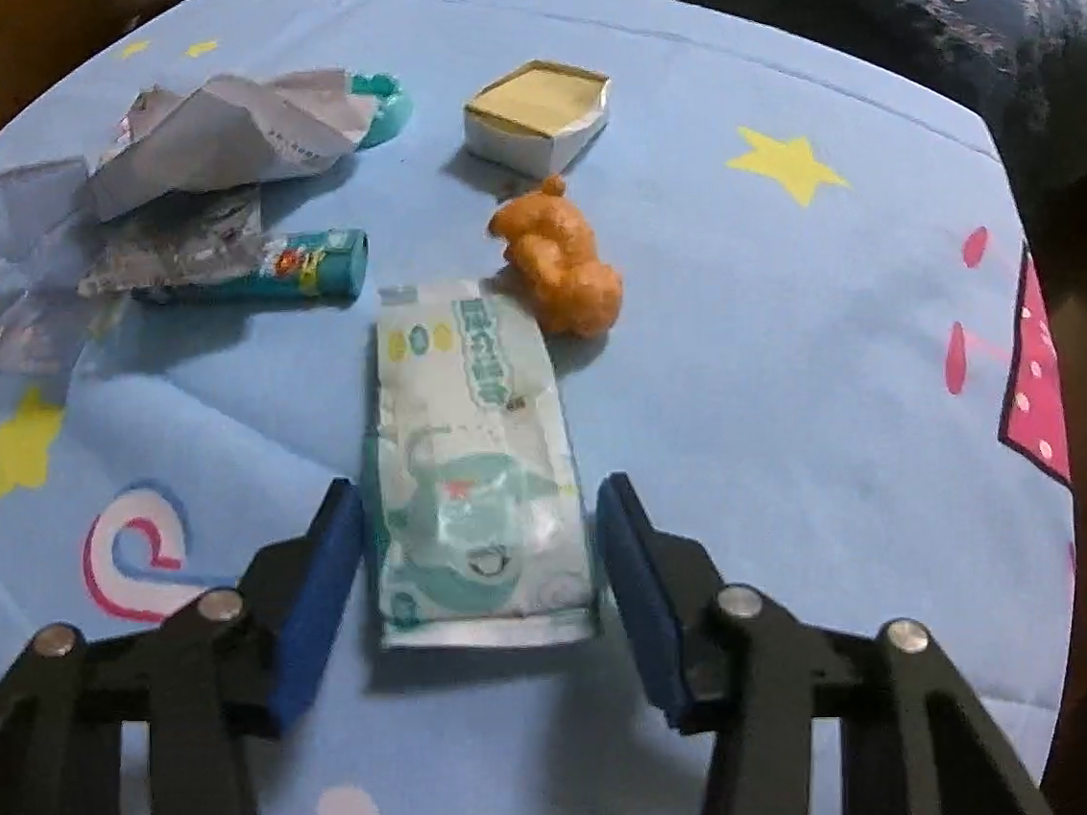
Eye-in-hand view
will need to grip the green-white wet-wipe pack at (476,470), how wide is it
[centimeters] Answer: Approx. 4.2 cm.
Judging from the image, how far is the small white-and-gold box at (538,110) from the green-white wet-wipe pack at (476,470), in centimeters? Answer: Approx. 13.2 cm.
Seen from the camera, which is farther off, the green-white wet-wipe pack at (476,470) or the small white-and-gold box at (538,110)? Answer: The small white-and-gold box.
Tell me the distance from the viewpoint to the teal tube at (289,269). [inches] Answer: Approx. 6.5 in.
